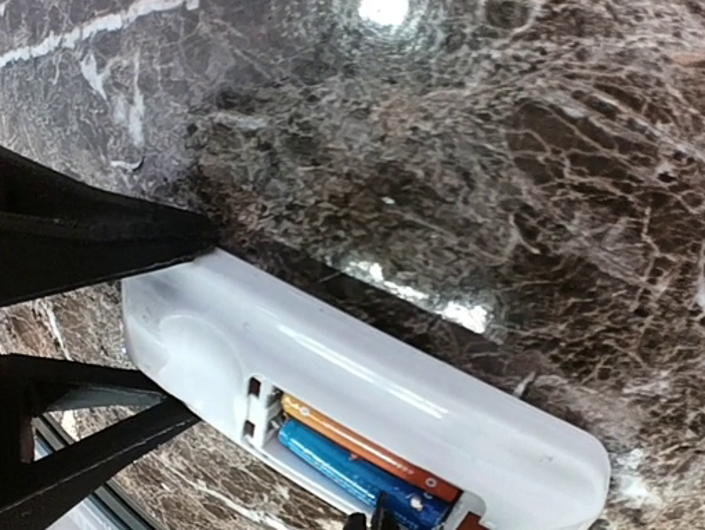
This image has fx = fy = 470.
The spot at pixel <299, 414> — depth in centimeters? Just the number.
10.1
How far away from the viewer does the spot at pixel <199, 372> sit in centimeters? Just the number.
10.8
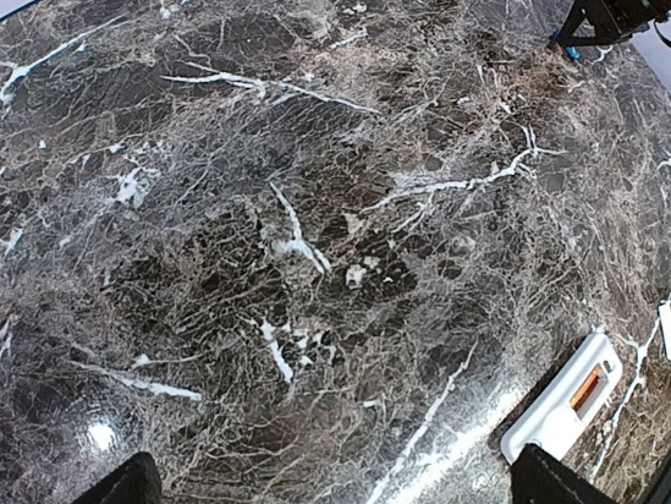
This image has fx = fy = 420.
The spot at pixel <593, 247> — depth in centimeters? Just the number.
33.2
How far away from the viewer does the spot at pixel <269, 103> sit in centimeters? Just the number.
29.5
